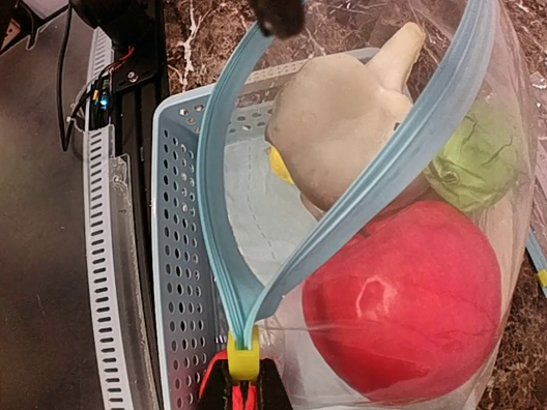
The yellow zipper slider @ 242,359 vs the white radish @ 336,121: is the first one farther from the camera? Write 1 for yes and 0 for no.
0

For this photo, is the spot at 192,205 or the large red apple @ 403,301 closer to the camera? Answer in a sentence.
Of the spot at 192,205 and the large red apple @ 403,301, the shallower in depth is the large red apple @ 403,301.

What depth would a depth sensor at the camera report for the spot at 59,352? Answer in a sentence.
The distance between the lens and the spot at 59,352 is 13.1 inches.

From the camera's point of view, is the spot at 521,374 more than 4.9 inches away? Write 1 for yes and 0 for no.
1

